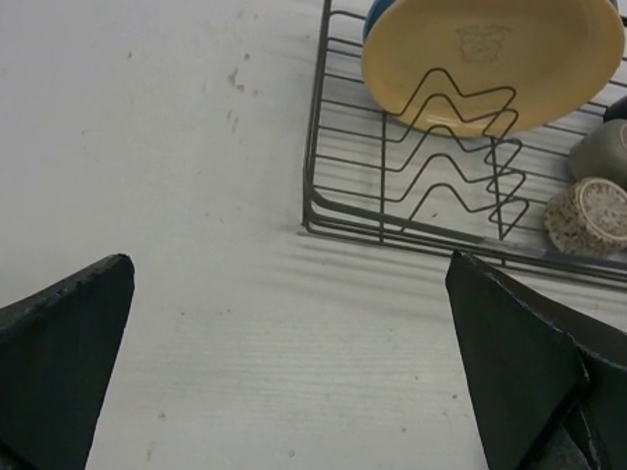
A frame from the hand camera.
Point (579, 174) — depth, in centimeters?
50.8
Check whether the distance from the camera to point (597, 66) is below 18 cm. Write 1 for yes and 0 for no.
0
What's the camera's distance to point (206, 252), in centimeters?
42.6
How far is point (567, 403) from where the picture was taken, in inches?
3.5
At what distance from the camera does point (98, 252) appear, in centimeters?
40.7
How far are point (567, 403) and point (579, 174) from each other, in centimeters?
47.6
